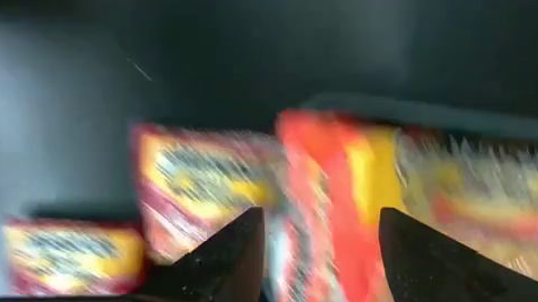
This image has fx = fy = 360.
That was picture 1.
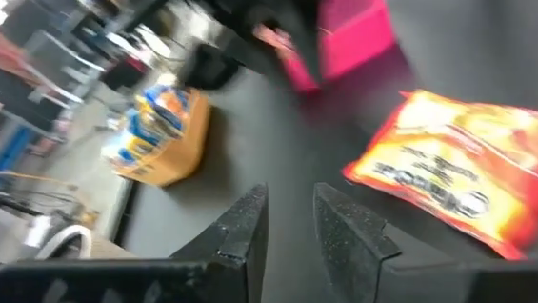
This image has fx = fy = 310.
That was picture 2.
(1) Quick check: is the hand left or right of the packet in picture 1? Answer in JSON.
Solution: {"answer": "right"}
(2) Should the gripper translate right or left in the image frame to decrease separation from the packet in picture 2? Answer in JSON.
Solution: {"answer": "right"}
